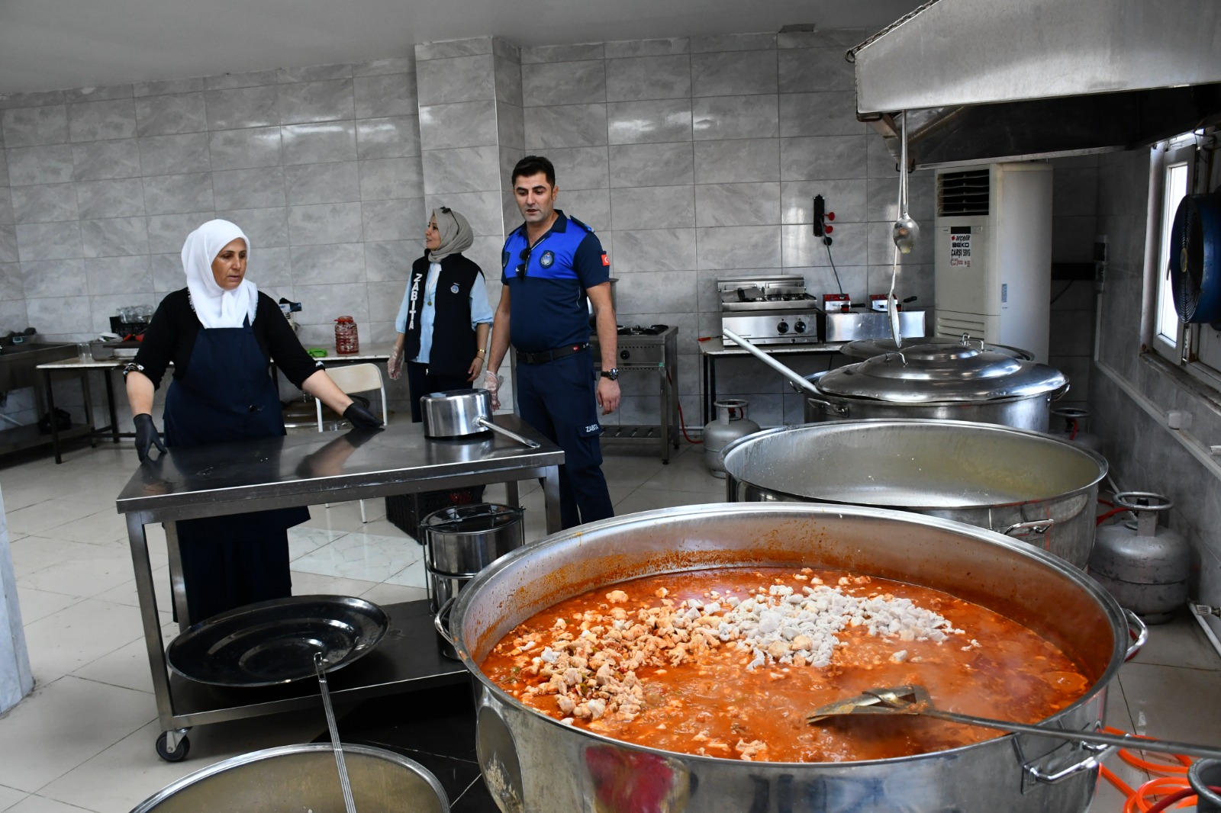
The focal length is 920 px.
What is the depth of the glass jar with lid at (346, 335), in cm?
637.5
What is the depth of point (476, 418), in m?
2.89
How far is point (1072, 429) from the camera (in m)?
4.69
